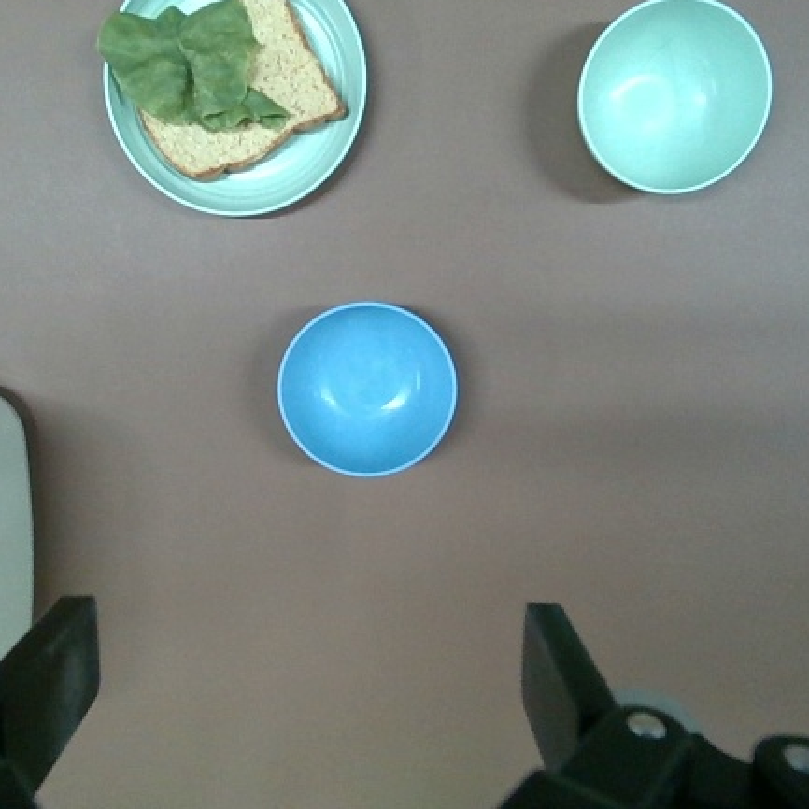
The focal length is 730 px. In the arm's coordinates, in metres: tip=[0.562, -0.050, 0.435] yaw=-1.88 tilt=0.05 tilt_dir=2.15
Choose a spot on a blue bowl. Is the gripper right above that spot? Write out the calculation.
Blue bowl: at (365, 383)
Where the gripper would land: (361, 377)
Error right in the picture ≈ 0.004 m
Error up in the picture ≈ -0.005 m
Picture right, in the arm's axes = (cos(yaw), sin(yaw)) = (cos(-1.88), sin(-1.88)) = (-0.304, -0.953)
Picture up, in the arm's axes = (-sin(yaw), cos(yaw)) = (0.953, -0.304)
Move = error right · picture right + error up · picture up = 0.004 · (-0.304, -0.953) + (-0.005) · (0.953, -0.304) = (-0.006, -0.002) m
Goal = tip + move = (0.562, -0.050) + (-0.006, -0.002) = (0.556, -0.052) m
Distance to move = √((-0.006)² + (-0.002)²) = 0.006 m
Lined up (within 0.02 m)? 0.006 < 0.02, so yes
